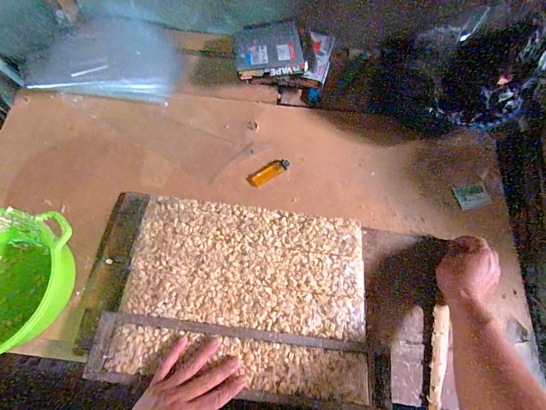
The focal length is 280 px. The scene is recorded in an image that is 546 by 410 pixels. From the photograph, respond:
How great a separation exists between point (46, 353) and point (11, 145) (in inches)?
15.68

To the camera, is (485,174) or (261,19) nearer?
(485,174)

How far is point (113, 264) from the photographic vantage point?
1.556 ft

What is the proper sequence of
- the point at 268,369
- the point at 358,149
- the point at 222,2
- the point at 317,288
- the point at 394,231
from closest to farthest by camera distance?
the point at 268,369, the point at 317,288, the point at 394,231, the point at 358,149, the point at 222,2

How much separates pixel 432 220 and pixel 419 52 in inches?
14.33

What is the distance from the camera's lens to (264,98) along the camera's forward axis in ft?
2.07

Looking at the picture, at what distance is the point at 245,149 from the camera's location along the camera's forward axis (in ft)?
1.85

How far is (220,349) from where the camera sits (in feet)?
1.30

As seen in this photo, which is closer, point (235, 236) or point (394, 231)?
point (235, 236)

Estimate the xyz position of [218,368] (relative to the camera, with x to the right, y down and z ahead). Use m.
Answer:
(-0.074, 0.221, 0.379)

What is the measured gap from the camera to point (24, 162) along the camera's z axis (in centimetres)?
54.4

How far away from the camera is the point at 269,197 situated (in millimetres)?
542

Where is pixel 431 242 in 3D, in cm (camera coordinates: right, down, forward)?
(28.0, 6.6, 49.4)

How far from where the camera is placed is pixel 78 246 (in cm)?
49.7

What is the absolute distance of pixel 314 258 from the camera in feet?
1.48

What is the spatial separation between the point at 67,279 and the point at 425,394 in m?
0.56

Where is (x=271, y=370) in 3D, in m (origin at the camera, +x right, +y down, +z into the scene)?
(-0.002, 0.232, 0.392)

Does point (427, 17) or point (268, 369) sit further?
point (427, 17)

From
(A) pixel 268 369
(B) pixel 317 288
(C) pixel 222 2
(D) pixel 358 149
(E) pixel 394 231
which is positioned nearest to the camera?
(A) pixel 268 369

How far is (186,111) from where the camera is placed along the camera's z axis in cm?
58.0

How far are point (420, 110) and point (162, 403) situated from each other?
0.67m

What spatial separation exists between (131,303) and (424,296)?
1.526ft

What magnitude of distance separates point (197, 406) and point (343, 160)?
1.538 ft
